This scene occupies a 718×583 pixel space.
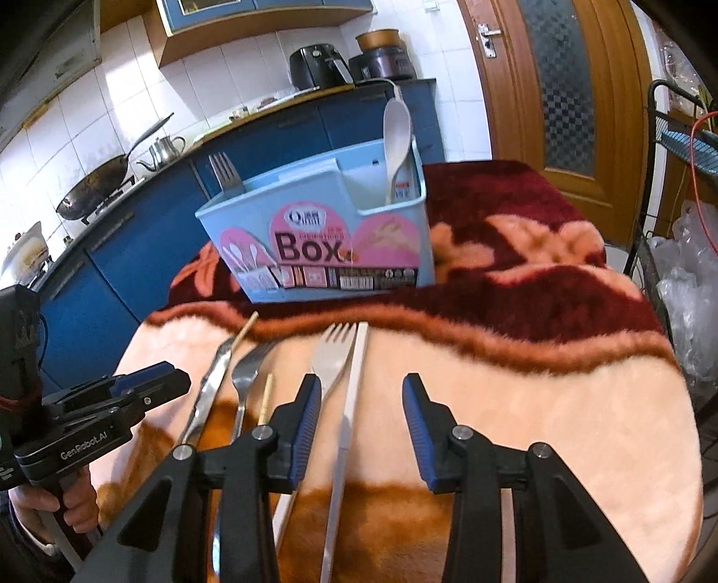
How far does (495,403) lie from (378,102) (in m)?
1.191

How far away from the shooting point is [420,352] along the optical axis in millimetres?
167

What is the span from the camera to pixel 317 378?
116mm

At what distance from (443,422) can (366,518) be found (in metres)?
0.070

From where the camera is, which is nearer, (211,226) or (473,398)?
(473,398)

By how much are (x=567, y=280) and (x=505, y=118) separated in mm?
1215

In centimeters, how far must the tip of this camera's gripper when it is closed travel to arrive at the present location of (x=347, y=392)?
3.2

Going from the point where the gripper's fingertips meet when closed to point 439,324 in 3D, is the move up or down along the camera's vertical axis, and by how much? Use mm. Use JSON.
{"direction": "up", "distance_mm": 28}

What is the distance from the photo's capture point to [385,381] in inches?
6.27

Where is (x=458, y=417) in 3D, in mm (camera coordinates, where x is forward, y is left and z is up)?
(131, -52, -56)

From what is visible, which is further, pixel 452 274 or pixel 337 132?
pixel 337 132

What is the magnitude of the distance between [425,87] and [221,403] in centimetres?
153.4

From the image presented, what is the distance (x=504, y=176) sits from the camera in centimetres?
32.4

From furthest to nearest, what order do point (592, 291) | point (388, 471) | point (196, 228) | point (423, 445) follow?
point (196, 228)
point (592, 291)
point (388, 471)
point (423, 445)

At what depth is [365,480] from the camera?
0.120 m

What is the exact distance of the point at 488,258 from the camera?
0.229 meters

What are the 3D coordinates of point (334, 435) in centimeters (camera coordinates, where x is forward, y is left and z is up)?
(14.4, 1.5, -7.0)

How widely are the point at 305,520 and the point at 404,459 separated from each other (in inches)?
2.44

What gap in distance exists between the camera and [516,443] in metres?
0.110

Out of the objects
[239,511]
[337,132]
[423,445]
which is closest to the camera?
[239,511]

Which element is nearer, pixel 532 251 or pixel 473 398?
pixel 473 398

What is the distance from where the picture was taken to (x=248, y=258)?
0.220 meters

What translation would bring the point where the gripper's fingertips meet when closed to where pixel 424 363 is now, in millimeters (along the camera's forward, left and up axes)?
(32, -38, 5)

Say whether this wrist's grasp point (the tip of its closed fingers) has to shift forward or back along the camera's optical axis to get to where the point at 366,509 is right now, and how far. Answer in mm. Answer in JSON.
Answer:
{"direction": "back", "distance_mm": 20}

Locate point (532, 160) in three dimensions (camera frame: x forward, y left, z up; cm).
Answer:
(95.0, -80.4, 70.3)

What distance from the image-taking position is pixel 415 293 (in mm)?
206

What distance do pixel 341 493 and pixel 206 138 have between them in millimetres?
781
